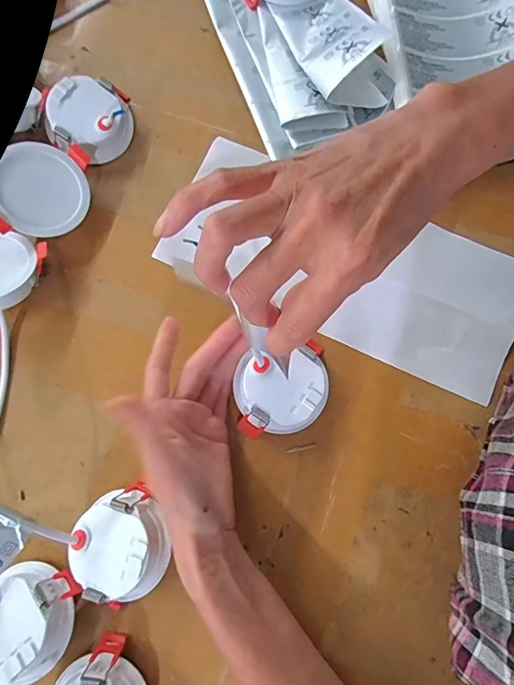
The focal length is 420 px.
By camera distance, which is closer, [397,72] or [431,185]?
[431,185]

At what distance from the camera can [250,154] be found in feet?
1.224

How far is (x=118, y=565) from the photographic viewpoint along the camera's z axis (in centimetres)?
27.8

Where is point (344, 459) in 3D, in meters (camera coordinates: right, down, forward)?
(0.067, 0.089, 0.318)

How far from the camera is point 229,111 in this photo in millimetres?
383

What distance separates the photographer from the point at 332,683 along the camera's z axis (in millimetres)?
257

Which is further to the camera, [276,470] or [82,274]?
[82,274]

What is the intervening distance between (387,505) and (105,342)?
0.255 metres

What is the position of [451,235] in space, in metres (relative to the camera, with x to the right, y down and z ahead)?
(0.166, -0.091, 0.356)

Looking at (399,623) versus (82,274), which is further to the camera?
(82,274)

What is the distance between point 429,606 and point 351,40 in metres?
0.430

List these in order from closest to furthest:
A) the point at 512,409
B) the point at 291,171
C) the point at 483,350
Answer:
the point at 291,171, the point at 512,409, the point at 483,350

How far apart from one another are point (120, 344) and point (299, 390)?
15.2cm

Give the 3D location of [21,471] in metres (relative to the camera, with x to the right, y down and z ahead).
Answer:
(-0.183, 0.100, 0.324)

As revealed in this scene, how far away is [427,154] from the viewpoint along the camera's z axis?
7.46 inches

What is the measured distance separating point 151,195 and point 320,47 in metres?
0.191

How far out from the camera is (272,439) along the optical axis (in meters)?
0.324

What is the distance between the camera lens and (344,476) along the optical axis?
1.037ft

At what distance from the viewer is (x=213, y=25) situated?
1.304ft

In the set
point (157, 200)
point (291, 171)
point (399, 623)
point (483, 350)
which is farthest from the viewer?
point (157, 200)

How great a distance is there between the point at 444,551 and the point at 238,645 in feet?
0.527

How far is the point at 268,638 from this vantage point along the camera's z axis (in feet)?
0.823

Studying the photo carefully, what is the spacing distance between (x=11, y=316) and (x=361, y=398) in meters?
0.292
